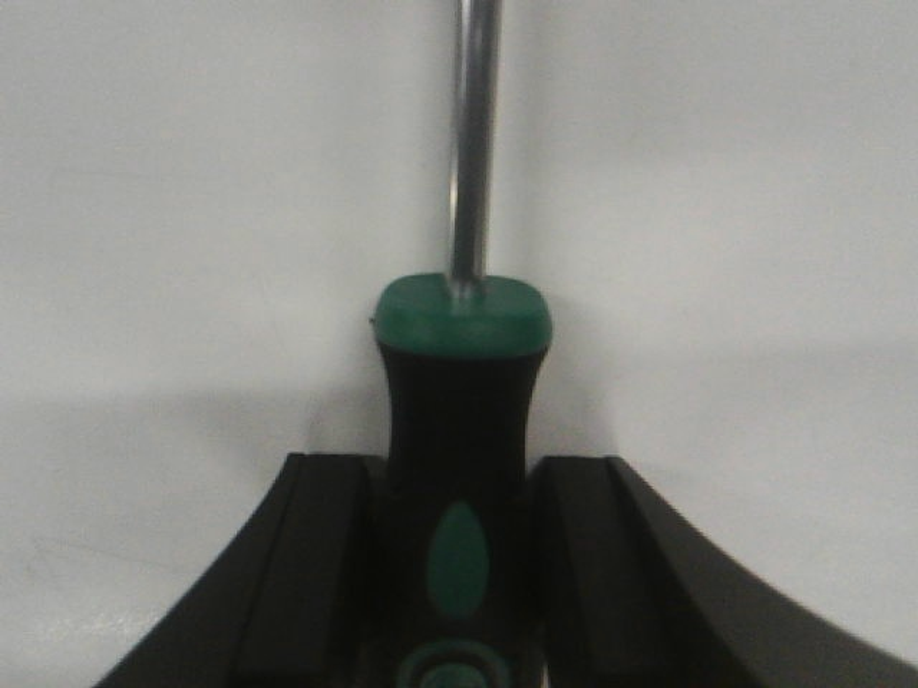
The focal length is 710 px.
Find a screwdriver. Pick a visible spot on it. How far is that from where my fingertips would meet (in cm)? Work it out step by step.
Where the fingertips would meet: pixel (460, 498), depth ≈ 12.0 cm
Screwdriver: pixel (464, 336), depth ≈ 9.0 cm
Ahead = object depth − fingertip depth = 9.0 − 12.0 = -3.0 cm
Right of the fingertips ≈ 0.0 cm
Down from the fingertips ≈ -2.8 cm
Straight-line distance = √(ahead² + right² + down²) = √((-3.0)² + 0.0² + (-2.8)²) = 4.1 cm
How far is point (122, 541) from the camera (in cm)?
12.7
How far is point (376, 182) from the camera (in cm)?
11.3
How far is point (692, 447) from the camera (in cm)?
12.5
